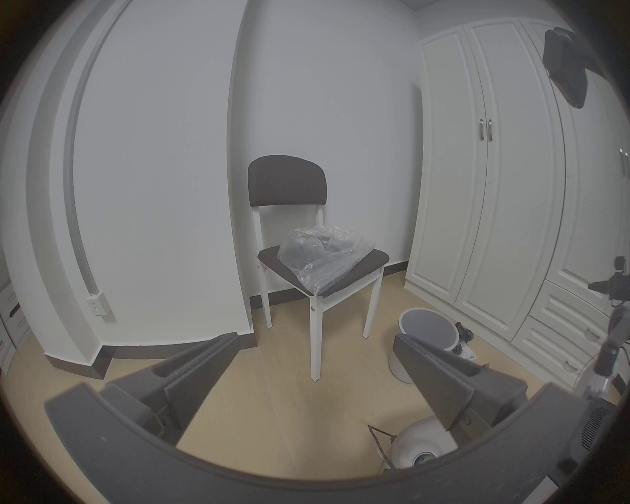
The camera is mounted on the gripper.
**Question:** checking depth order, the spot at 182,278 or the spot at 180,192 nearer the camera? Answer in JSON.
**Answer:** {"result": "spot at 180,192"}

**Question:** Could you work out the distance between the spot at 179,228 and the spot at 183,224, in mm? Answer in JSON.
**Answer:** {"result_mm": 18}

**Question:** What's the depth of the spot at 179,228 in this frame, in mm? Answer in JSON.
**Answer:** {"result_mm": 444}

